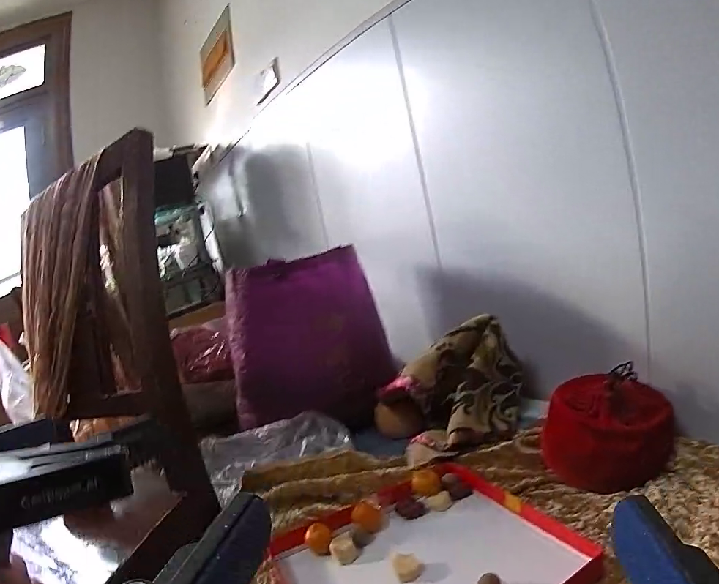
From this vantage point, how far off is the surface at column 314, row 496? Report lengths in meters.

0.541 meters

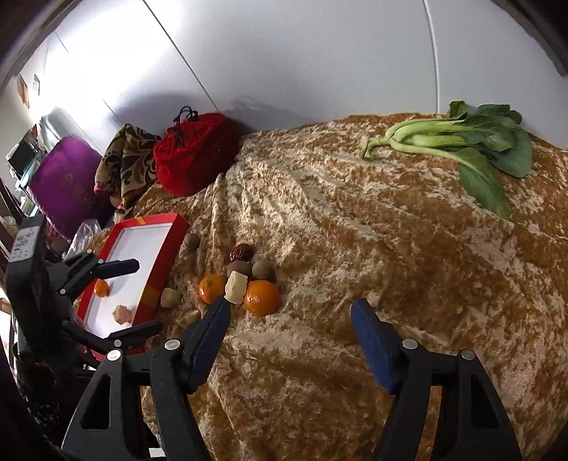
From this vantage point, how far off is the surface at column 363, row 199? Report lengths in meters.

0.207 meters

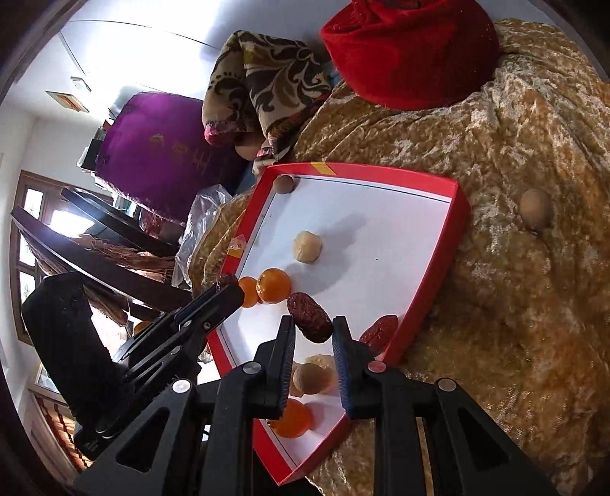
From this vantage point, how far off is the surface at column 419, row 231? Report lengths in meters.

0.142 meters

